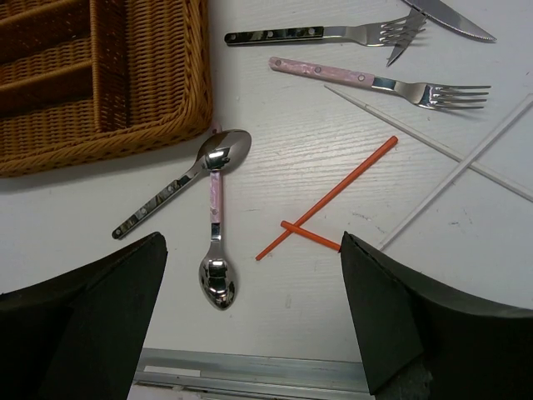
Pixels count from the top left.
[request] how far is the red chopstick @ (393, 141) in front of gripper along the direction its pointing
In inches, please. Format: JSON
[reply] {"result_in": 7}
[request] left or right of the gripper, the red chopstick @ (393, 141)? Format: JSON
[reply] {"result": "right"}
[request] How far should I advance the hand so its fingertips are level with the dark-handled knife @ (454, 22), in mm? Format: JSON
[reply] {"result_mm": 250}
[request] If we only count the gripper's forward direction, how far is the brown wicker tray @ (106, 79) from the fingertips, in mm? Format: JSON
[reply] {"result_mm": 264}
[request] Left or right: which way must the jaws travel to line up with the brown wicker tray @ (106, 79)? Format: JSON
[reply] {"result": "left"}
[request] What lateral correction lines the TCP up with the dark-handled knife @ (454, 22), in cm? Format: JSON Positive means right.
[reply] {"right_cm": 18}
